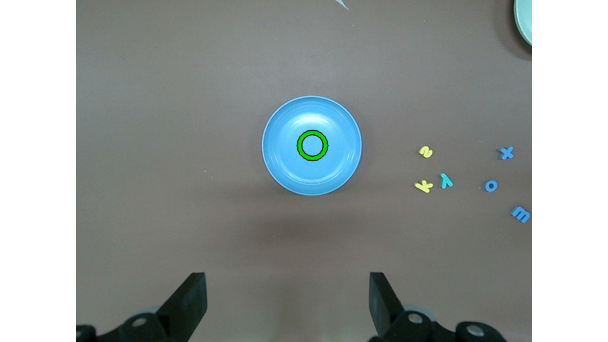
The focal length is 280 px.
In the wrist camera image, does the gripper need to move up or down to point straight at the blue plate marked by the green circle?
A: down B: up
B
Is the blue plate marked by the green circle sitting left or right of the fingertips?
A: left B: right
B
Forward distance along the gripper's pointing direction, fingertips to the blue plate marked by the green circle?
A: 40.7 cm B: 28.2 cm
A
